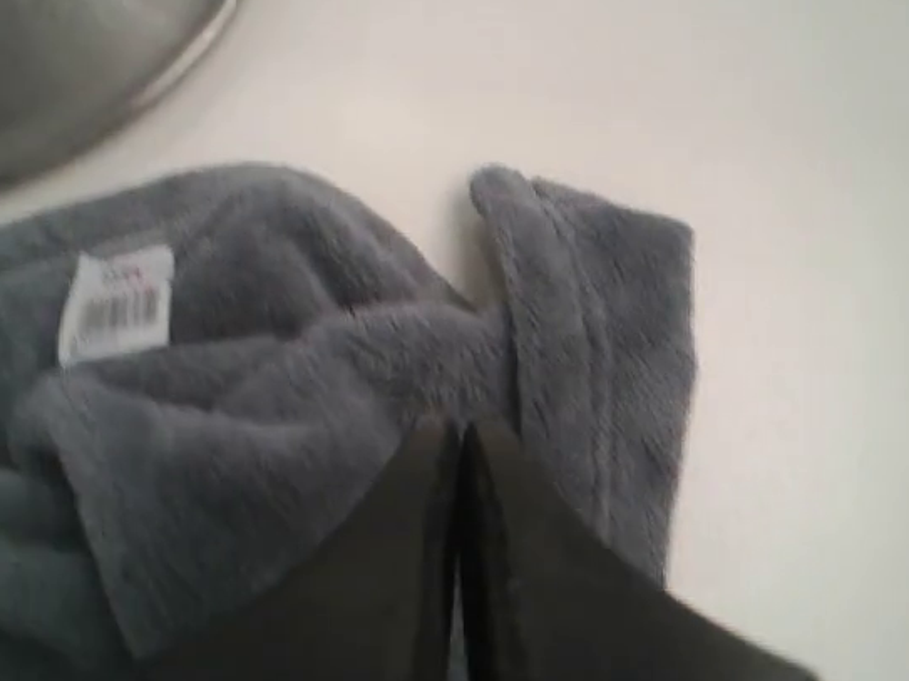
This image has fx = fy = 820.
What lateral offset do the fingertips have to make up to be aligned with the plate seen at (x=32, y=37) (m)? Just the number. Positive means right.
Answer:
-0.143
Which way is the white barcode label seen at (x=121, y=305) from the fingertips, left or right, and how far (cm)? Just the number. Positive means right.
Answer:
-9.5
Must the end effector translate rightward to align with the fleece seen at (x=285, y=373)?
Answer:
Nope
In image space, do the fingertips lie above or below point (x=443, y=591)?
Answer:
Above
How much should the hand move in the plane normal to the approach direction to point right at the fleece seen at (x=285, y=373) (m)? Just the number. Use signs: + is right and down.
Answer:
-0.043, 0.024
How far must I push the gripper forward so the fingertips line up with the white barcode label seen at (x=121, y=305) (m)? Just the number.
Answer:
0.125
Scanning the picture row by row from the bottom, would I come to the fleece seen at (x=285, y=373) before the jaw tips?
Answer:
Nope
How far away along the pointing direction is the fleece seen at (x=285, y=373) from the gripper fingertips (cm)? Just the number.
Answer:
9.5
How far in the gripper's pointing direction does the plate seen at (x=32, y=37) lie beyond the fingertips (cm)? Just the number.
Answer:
20.1
